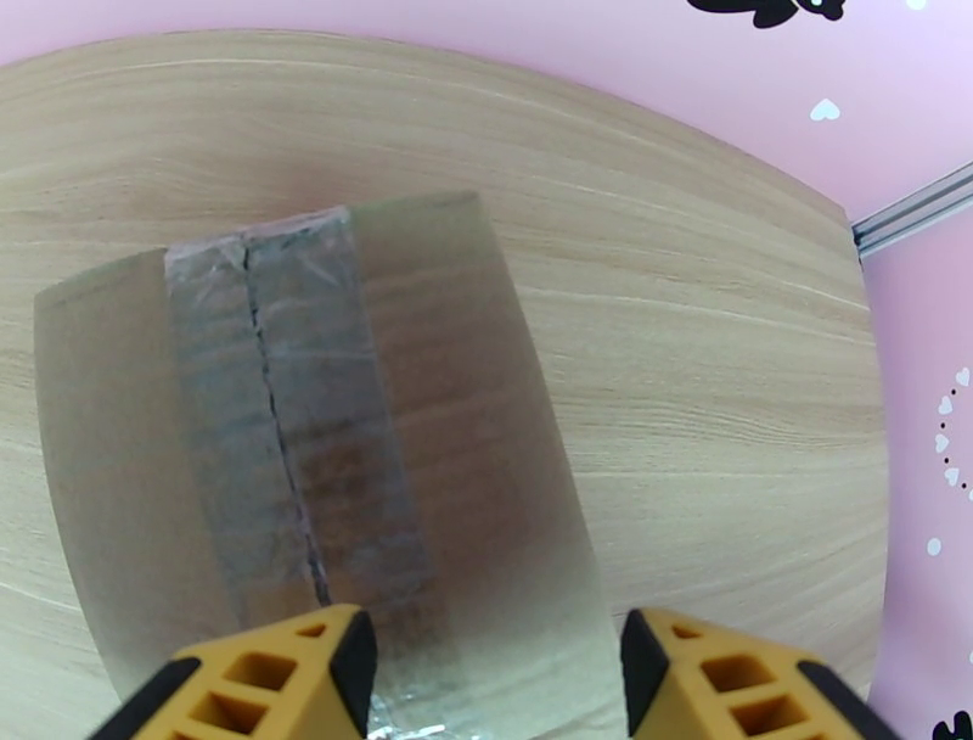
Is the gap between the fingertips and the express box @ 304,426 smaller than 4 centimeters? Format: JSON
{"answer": false}
